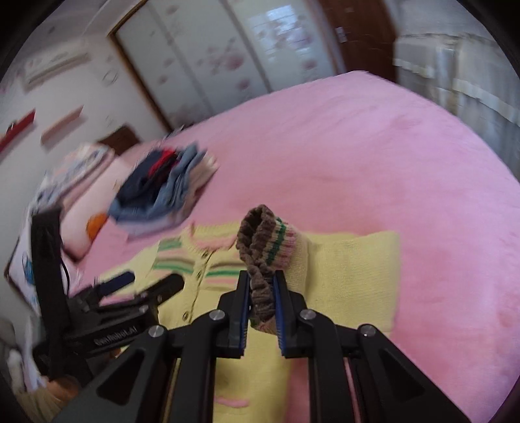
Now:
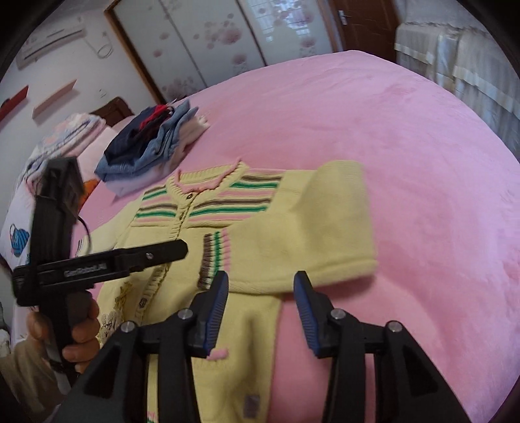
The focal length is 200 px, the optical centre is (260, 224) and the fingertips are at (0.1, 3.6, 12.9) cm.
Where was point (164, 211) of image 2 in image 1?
[180, 265]
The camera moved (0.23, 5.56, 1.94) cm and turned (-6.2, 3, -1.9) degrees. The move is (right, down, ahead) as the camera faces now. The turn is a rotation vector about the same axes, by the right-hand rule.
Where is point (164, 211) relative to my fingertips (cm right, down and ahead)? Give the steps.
Same point in image 1: (180, 265)
Lens distortion: too large to triangulate
Depth ≈ 30.9 cm
Right of the camera ≈ -16.3 cm
Down from the camera ≈ -2.2 cm
Offset = (right, down, depth) − fingertips = (-16.3, -2.2, 30.9) − (0.1, 3.6, 12.9) = (-16.4, -5.8, 18.0) cm
Between the fingers? no
